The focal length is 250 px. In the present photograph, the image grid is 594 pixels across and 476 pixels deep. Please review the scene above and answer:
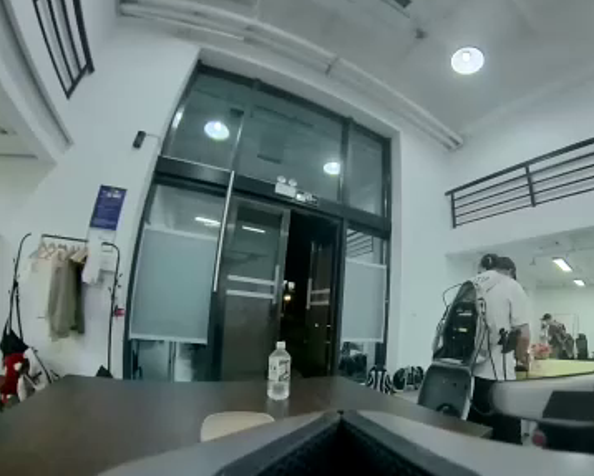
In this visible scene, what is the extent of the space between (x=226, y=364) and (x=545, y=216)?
473.9 centimetres

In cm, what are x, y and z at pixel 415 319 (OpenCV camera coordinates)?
(177.9, 119.5, 335.8)

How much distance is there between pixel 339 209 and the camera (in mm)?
3609

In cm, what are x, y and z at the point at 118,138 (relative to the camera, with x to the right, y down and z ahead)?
(-201.5, -117.6, 259.0)

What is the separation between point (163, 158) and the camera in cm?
296.6

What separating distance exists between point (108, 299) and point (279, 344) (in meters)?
2.215

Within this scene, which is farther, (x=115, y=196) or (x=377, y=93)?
(x=377, y=93)

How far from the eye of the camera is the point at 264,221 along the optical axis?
3.293 meters

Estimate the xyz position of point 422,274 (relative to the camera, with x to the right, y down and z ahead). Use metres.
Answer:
(1.971, 0.536, 3.620)

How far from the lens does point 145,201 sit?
2797 mm

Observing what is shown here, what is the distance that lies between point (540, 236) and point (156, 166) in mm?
5131

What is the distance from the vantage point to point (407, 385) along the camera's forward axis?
2.812 meters

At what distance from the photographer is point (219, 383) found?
89.8 centimetres

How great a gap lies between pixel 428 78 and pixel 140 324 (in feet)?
17.774

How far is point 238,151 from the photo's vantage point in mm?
3429

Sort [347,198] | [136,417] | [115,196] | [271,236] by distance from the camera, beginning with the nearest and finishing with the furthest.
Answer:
[136,417]
[115,196]
[271,236]
[347,198]

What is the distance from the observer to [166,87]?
2.954 metres

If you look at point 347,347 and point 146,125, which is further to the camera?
point 347,347

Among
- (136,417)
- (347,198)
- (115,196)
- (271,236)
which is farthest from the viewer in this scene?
(347,198)

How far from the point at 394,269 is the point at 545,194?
2.649 meters

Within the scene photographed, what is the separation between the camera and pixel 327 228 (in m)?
3.734

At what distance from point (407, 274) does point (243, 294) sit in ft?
7.817

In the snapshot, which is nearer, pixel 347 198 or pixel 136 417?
pixel 136 417
